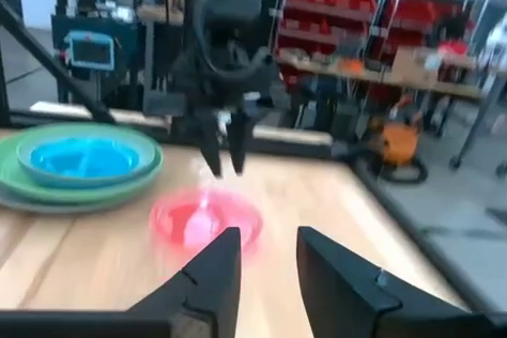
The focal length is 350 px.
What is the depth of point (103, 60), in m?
2.552
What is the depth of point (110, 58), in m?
2.555
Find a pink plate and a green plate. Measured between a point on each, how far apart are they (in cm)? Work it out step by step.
Pink plate: pixel (193, 215), depth: about 50.6 cm
Green plate: pixel (4, 168), depth: about 48.6 cm
Offset across the image: about 27.3 cm
Depth offset = 50.6 - 48.6 = 2.0 cm
Distance = sqrt(offset across the image^2 + depth offset^2) = sqrt(27.3^2 + 2.0^2) = 27.4 cm
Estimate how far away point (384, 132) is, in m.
3.062
